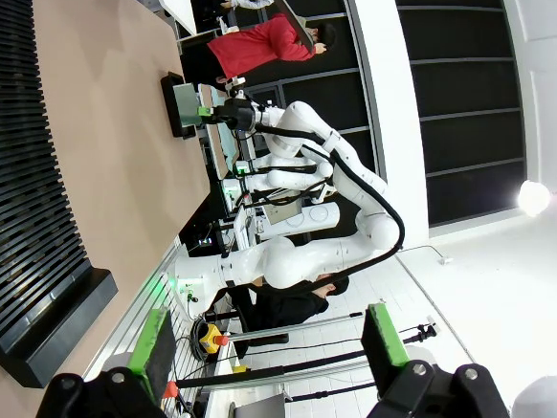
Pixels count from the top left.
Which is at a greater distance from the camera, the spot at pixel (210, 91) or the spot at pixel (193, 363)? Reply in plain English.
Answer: Looking at the spot at pixel (210, 91) and the spot at pixel (193, 363), the one further back is the spot at pixel (210, 91).
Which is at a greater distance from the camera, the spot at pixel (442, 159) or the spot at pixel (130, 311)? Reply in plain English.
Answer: Looking at the spot at pixel (442, 159) and the spot at pixel (130, 311), the one further back is the spot at pixel (442, 159).
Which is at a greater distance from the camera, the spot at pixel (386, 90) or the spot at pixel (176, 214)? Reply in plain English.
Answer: Looking at the spot at pixel (386, 90) and the spot at pixel (176, 214), the one further back is the spot at pixel (386, 90).
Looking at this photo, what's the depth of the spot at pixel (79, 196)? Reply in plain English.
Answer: As far as I can tell, the spot at pixel (79, 196) is 16.1 inches from the camera.
